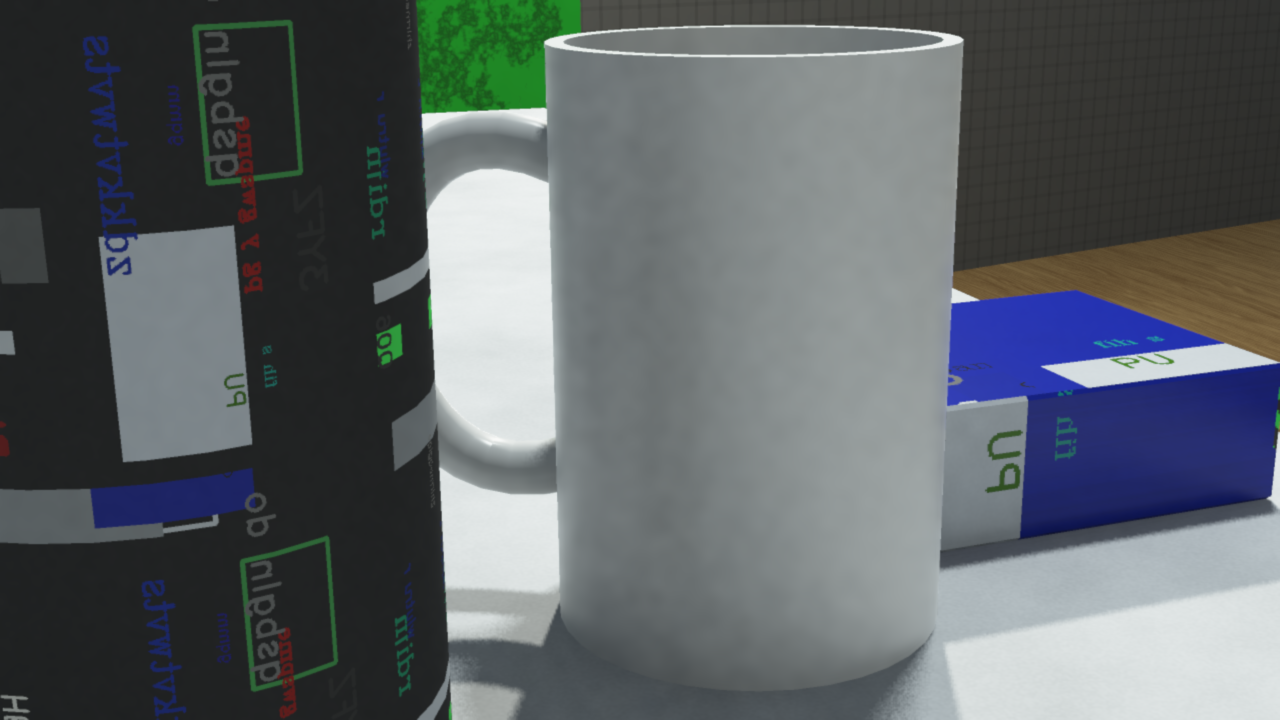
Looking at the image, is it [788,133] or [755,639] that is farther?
[755,639]

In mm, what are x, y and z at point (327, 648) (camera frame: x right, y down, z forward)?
(-33, 31, 165)

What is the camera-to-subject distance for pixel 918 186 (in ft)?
0.765

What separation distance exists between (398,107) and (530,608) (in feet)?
0.436

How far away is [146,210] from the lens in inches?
5.67

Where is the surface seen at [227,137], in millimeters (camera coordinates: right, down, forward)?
(-39, -21, 146)

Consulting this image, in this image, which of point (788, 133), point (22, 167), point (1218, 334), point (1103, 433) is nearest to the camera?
point (22, 167)

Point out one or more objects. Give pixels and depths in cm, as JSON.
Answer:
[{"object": "mug", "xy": [737, 342], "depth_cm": 23.0}]

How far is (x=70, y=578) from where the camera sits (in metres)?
0.152

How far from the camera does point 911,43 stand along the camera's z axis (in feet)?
0.862

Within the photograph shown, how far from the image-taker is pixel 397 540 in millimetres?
172

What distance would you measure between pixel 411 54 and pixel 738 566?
10.5cm

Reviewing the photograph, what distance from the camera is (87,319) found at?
0.476ft

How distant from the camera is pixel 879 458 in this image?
24.1cm

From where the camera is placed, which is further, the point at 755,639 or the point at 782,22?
the point at 782,22

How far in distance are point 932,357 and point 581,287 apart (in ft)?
0.187

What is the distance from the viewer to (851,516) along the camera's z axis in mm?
241

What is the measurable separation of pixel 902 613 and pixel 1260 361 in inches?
4.47
